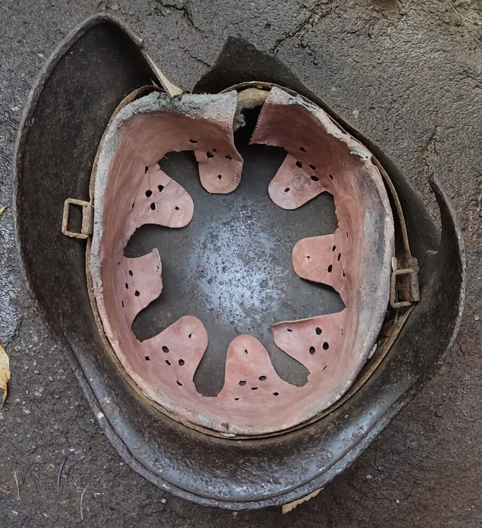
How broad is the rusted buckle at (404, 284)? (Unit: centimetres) 1.7 centimeters
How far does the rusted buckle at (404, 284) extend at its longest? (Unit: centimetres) 3.1 centimeters
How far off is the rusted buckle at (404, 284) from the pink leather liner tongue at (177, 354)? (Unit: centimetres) 16.0 centimeters
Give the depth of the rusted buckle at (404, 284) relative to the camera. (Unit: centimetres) 45.8 centimeters
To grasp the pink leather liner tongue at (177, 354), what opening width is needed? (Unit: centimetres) 4.2 centimeters
